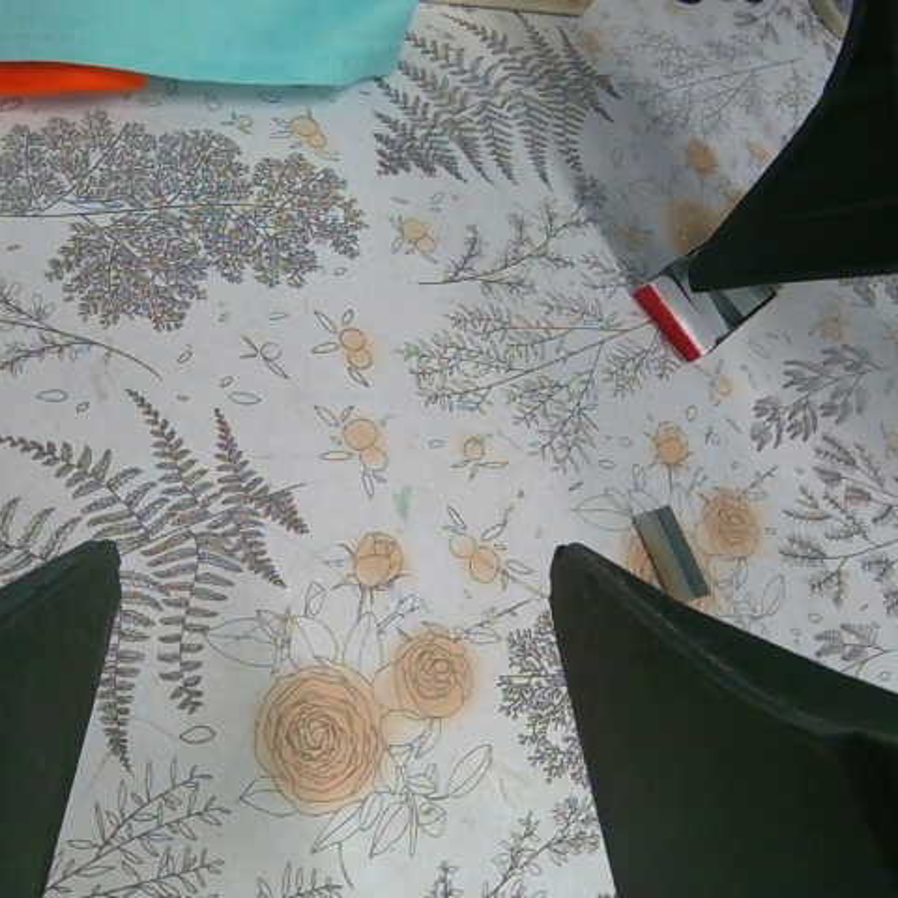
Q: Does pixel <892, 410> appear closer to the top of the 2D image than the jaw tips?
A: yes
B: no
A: A
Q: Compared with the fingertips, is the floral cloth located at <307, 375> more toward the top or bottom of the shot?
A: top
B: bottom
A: A
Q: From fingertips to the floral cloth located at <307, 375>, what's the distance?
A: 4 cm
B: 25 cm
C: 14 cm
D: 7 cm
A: C
